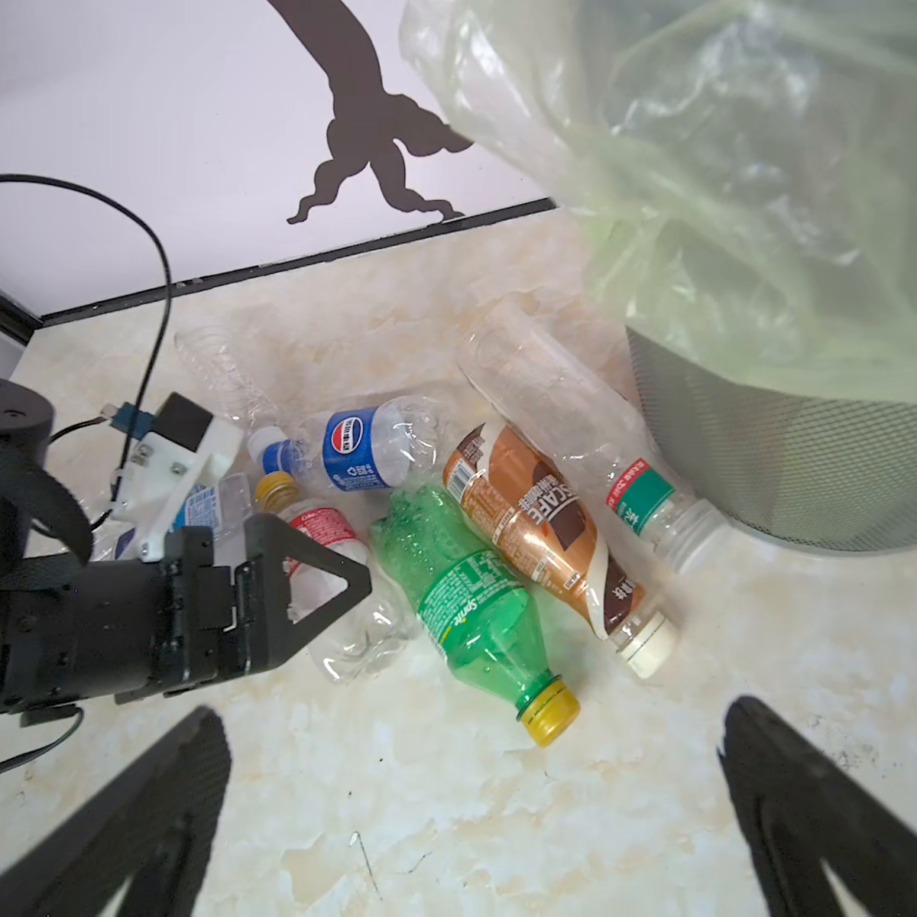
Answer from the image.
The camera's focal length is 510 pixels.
The plastic bottles at column 475, row 604 lies ahead of the gripper tips, along the gripper axis, by 152 mm.
The approach-axis offset between the TCP and the bin at column 872, row 468 is 102 mm.
